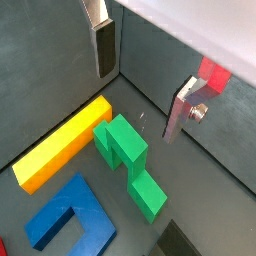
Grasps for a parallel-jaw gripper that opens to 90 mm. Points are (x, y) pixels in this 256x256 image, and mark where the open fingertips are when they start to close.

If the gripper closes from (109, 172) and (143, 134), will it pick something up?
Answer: Yes

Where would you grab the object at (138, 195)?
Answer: [[106, 165], [142, 136]]

